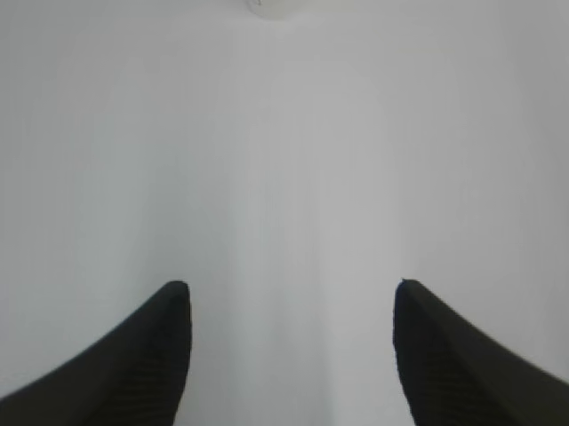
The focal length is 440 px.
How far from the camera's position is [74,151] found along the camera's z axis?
0.378 m

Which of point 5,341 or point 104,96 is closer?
point 5,341

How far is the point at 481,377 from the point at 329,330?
24.6cm

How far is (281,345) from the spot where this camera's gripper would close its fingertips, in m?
0.200

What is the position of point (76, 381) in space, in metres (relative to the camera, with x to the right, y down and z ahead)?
(-0.035, 0.030, 0.074)

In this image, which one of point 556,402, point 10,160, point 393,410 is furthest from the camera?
point 10,160

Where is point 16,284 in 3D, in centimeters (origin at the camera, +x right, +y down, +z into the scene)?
(-20.1, 6.5, 33.1)

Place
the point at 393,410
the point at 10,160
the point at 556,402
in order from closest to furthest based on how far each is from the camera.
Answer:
the point at 556,402
the point at 393,410
the point at 10,160

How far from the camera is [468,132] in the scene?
379mm

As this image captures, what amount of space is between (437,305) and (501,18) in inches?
16.84

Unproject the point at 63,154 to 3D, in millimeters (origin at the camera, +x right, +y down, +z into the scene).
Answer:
(-189, -37, 377)

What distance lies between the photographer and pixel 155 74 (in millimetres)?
412

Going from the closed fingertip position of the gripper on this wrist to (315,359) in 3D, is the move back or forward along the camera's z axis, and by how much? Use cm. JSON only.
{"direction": "forward", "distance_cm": 18.2}

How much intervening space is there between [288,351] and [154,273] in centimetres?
11.6

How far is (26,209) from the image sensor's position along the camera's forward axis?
356 mm

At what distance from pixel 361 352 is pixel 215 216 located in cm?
15.0

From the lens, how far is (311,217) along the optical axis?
0.348 metres

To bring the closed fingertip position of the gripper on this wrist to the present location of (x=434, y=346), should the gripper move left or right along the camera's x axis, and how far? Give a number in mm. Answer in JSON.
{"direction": "right", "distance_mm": 29}

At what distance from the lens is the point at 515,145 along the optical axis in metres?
0.372

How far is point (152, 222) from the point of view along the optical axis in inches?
13.77

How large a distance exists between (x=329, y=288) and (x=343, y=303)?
0.015 m

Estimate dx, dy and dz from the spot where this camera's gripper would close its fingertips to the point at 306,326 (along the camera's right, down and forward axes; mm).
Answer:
(13, 60, 193)

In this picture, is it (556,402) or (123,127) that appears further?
(123,127)

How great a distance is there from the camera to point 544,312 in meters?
0.313

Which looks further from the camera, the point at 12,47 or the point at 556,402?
the point at 12,47

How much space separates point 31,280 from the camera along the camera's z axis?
332mm

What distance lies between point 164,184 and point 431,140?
230mm
